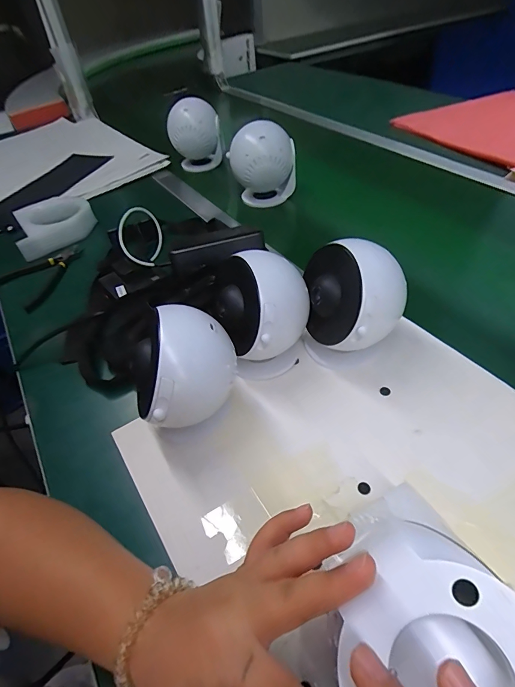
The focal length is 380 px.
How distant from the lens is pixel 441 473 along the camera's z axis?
1.046ft

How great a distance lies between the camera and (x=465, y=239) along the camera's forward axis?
1456 mm

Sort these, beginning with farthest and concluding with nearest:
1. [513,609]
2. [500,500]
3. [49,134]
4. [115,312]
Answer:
[49,134]
[115,312]
[500,500]
[513,609]

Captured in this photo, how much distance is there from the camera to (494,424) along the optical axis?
1.099 feet

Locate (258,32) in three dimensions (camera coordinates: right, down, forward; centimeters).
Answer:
(0.2, -139.4, 177.3)

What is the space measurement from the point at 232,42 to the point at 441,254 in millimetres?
1317

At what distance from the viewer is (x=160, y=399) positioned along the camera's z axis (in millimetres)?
292

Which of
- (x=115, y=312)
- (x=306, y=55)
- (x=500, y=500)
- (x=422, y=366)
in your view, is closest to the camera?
(x=500, y=500)

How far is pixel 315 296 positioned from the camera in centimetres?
37.4

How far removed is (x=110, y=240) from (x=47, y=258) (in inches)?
4.42

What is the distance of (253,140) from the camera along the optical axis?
61.7 cm

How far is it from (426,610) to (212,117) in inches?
33.64

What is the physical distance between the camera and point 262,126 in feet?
2.010

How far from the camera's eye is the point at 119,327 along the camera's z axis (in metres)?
0.471

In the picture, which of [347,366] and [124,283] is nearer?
[347,366]

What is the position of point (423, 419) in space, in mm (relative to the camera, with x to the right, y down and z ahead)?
(156, 72, 351)

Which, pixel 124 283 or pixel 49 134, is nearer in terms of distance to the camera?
pixel 124 283

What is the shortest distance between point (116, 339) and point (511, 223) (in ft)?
3.921

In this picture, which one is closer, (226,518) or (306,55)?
(226,518)

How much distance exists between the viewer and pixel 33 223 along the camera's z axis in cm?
64.6

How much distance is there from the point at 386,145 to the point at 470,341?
2.433 feet

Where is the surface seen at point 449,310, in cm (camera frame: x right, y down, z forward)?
(69.3, -11.6, 136.8)

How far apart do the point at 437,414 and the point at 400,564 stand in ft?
0.721
